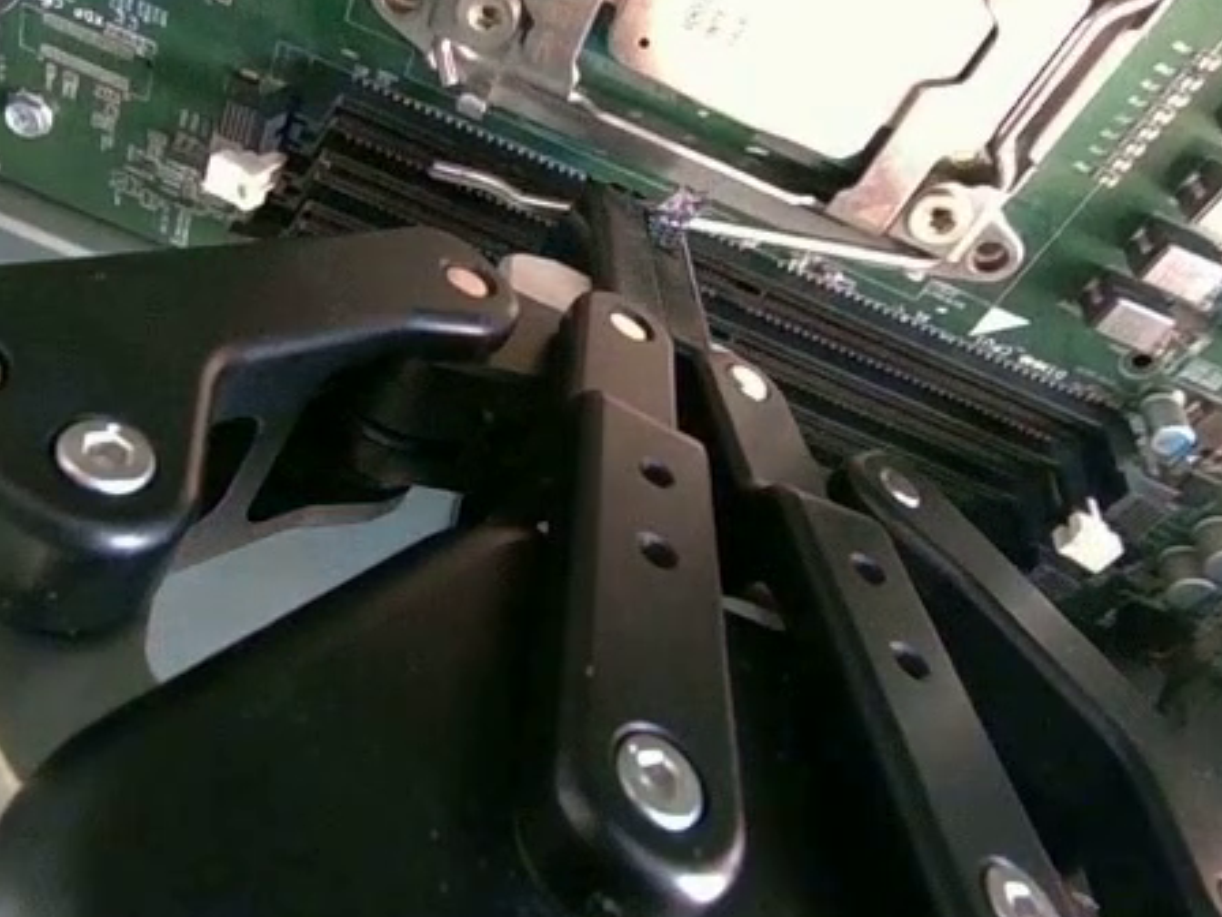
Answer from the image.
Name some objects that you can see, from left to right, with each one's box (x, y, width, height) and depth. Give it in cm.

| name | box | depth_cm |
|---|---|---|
| black memory slot | [262, 93, 859, 447] | 17.8 |
| cylindrical capacitor | [1137, 390, 60, 71] | 16.5 |
| cylindrical capacitor | [1157, 546, 62, 65] | 18.4 |

